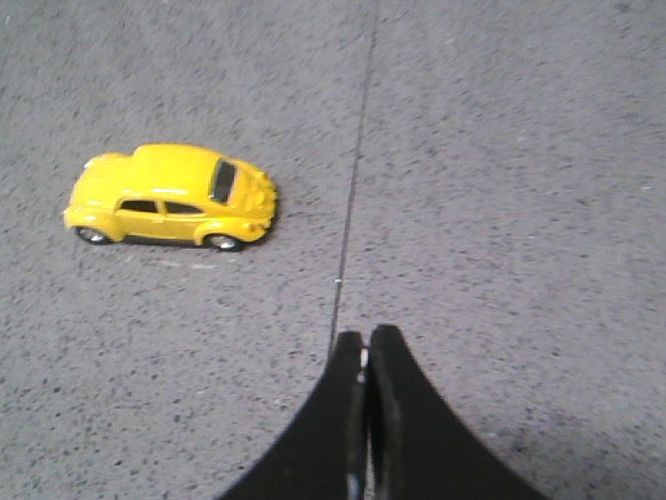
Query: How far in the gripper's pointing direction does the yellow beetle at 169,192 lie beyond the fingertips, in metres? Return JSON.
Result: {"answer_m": 0.178}
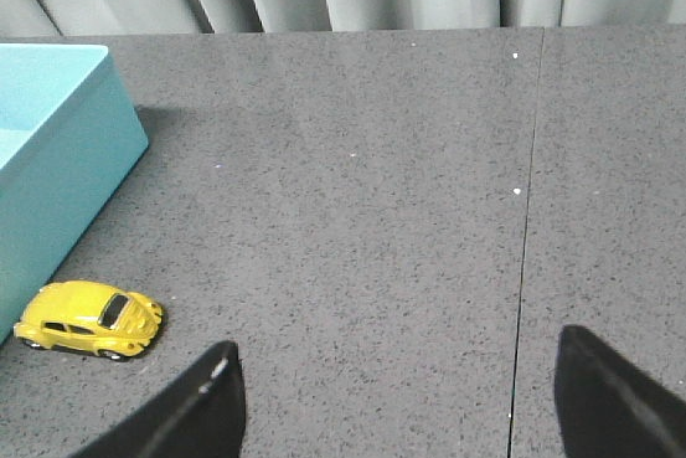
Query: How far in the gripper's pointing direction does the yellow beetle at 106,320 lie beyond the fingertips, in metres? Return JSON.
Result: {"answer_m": 0.260}
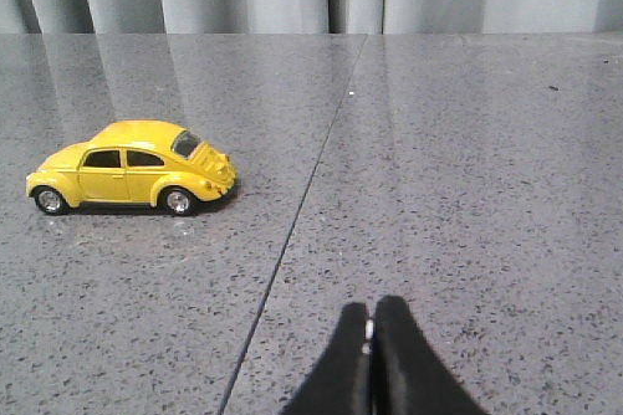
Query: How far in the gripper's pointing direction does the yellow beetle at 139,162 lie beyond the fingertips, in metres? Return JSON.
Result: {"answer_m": 0.199}
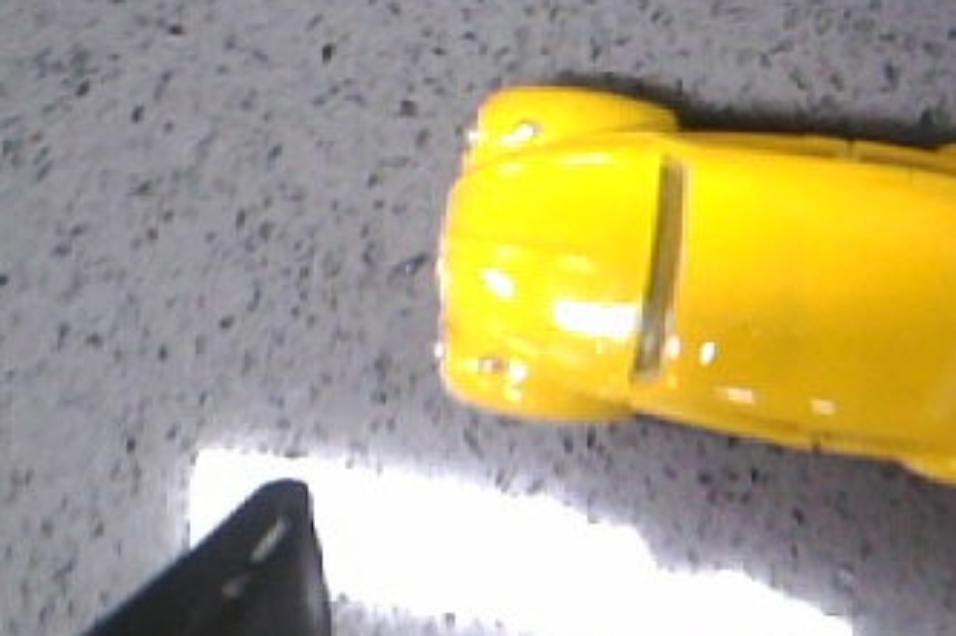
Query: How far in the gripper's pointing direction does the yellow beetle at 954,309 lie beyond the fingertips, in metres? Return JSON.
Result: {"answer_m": 0.064}
